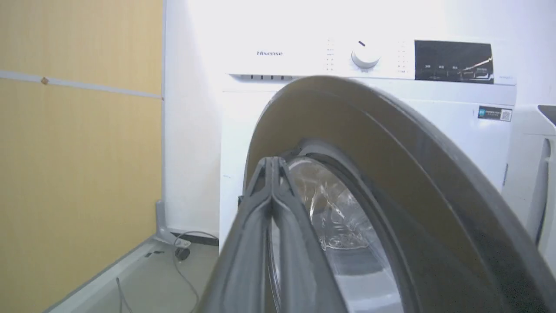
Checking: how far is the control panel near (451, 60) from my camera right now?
40.4 centimeters
